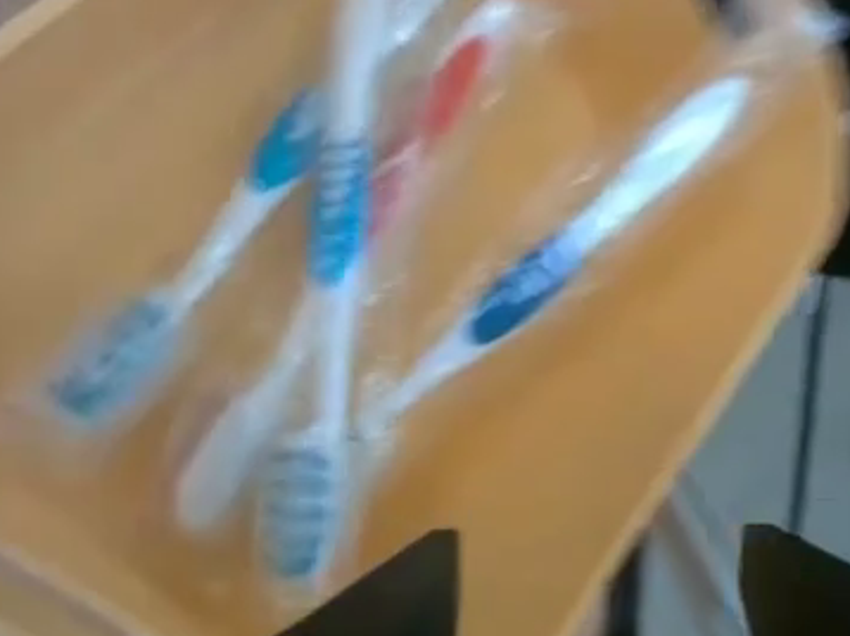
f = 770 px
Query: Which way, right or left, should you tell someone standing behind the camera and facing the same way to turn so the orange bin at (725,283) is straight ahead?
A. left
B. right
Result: B
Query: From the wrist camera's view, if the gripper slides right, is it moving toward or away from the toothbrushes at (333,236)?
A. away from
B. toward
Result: A
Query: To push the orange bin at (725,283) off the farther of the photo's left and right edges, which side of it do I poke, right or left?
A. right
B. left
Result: A
